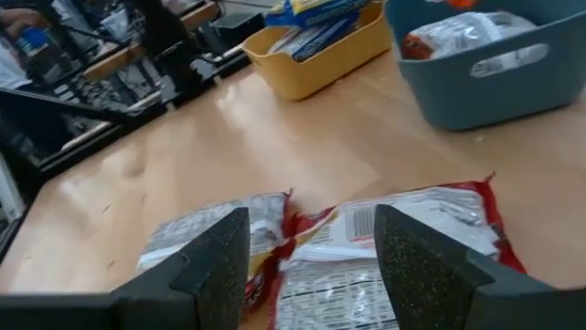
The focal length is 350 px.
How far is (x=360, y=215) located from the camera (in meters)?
0.226

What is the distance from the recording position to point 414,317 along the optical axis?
79 mm

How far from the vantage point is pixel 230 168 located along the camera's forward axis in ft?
1.380

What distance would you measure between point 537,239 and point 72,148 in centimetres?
78.0

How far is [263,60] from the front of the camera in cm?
45.7

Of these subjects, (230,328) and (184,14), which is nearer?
(230,328)

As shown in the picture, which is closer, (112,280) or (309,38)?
(112,280)

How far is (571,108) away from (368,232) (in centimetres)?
20.5

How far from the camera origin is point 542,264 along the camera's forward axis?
0.201 metres

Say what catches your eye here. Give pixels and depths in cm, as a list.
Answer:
- teal bin [493,53]: 24.8 cm

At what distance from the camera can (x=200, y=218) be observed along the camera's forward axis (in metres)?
0.292

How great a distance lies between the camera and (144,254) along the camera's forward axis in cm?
27.9

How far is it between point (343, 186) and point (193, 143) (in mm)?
286

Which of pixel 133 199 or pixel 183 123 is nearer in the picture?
pixel 133 199

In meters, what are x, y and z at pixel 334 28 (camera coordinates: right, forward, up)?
(0.055, 0.464, 0.182)

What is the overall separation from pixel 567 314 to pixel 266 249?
0.716ft

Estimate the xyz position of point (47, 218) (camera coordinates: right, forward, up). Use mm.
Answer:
(-389, 528, -85)

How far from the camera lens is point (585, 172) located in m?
0.234
